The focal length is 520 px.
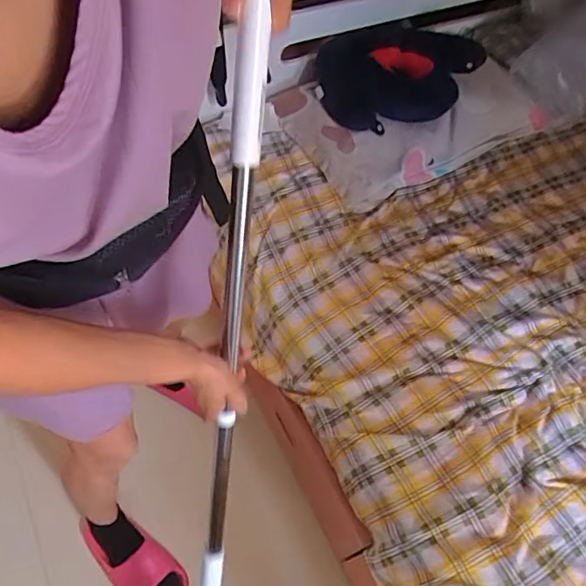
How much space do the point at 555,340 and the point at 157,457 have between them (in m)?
0.832

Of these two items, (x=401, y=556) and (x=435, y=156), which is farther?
(x=435, y=156)

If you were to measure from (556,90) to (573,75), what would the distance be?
6.5cm

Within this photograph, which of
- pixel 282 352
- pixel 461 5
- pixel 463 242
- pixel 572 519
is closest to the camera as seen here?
pixel 572 519

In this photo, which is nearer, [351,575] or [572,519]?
[572,519]

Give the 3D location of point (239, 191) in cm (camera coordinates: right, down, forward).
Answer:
(-5.2, -9.9, 50.4)

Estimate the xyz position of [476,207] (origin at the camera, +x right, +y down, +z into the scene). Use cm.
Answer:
(40.3, -18.7, 113.9)

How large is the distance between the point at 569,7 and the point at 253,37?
3.728ft

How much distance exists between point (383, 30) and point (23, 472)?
130.7cm

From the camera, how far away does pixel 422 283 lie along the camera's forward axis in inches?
39.46

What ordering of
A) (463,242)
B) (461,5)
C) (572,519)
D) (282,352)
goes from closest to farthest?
(572,519), (282,352), (463,242), (461,5)

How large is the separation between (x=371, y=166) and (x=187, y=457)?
74.9 cm

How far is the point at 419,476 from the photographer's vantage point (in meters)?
0.833

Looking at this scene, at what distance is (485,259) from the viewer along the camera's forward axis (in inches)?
41.33

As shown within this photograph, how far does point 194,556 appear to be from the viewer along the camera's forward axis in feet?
3.468

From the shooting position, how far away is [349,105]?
115.4cm

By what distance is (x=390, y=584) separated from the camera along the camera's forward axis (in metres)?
0.839

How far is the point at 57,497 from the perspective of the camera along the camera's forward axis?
111.9 centimetres

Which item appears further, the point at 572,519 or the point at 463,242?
the point at 463,242

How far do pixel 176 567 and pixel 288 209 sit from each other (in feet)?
2.485

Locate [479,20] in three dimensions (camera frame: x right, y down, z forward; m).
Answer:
(0.482, -0.703, 1.337)

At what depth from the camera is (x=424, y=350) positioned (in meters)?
0.930

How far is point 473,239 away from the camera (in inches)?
42.75
